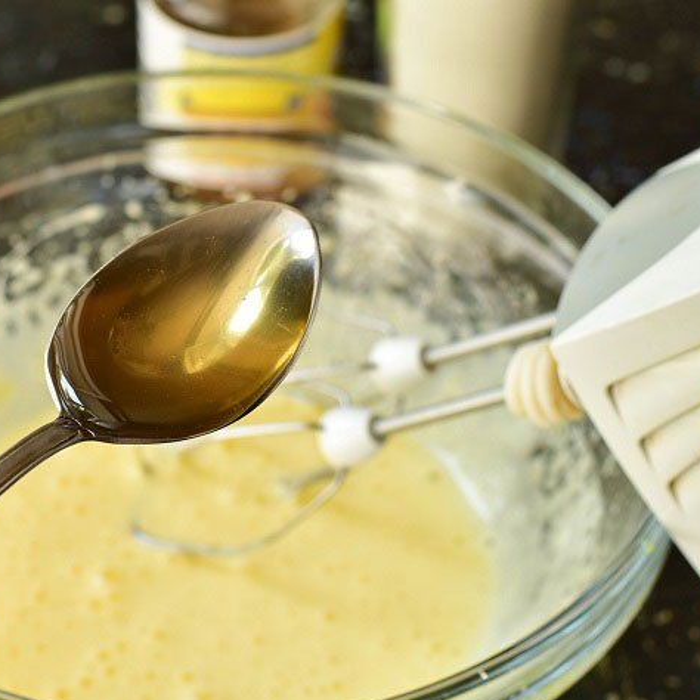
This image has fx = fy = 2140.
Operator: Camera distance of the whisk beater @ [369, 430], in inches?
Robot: 23.2
